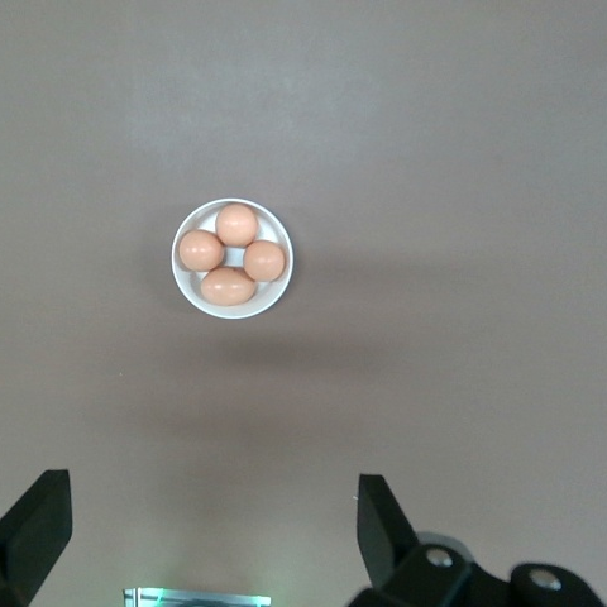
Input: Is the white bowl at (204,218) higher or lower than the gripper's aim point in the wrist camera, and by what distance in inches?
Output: Up: 4.3 in
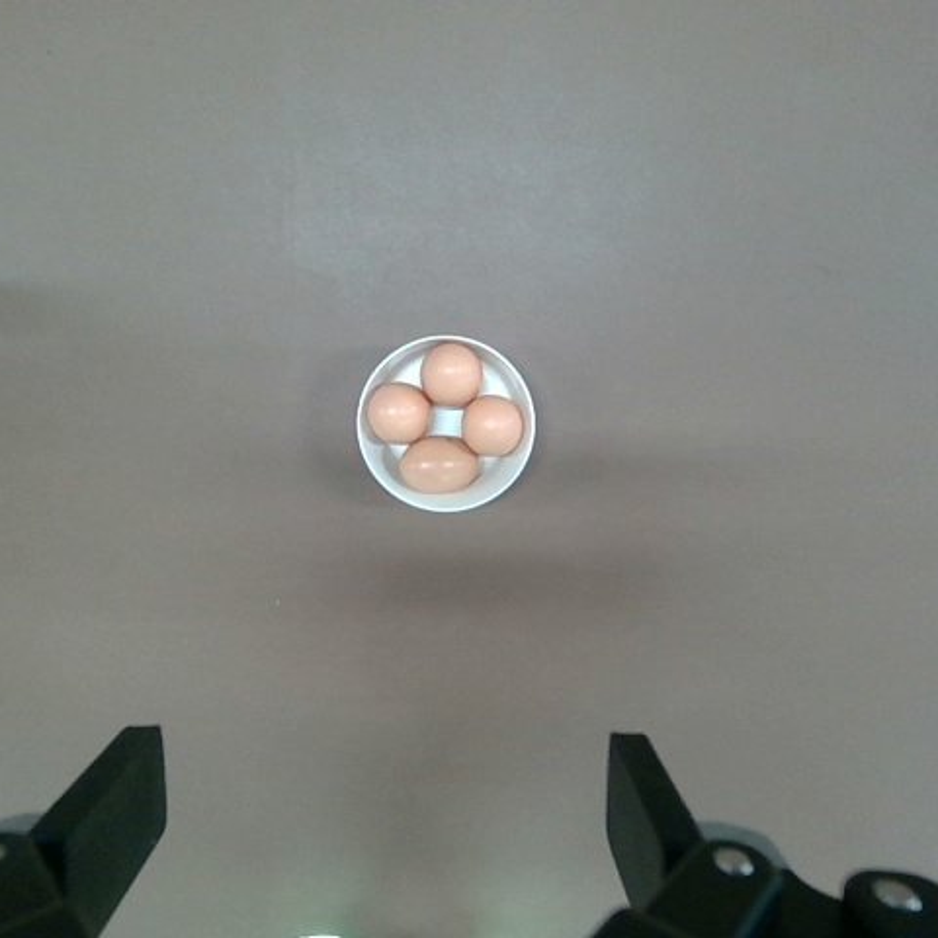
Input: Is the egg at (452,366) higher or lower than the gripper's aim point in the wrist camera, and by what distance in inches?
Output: Up: 3.5 in
